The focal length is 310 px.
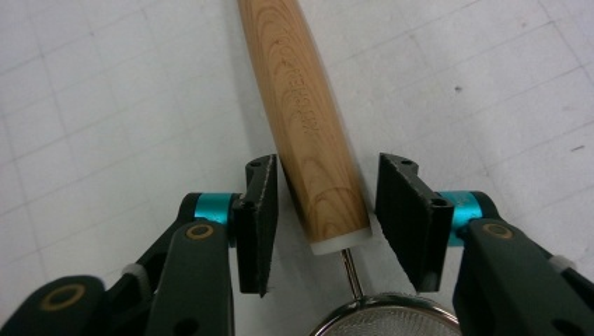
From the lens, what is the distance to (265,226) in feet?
0.241

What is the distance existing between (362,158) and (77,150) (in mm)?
110

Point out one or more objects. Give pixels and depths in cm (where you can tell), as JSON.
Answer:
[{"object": "wooden handle", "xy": [313, 111], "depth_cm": 9.3}, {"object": "mesh bowl", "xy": [384, 318]}]

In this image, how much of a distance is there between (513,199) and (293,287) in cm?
8.0

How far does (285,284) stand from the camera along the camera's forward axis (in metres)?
0.104

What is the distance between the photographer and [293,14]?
0.102 metres

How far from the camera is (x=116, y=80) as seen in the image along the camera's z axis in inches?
4.79

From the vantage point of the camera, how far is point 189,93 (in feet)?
0.387

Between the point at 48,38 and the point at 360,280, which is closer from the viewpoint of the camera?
the point at 360,280

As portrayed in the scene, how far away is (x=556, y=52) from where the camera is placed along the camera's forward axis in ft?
0.353

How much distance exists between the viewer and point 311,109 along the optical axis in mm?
94

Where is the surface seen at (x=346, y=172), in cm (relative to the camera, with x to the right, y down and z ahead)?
(1.5, 0.2, 9.1)

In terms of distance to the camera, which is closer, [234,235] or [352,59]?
[234,235]

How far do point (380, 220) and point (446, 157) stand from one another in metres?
0.035

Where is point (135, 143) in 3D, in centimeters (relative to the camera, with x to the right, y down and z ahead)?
(-6.2, -0.9, 11.7)

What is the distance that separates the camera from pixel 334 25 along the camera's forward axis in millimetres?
117

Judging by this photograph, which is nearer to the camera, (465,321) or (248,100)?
(465,321)
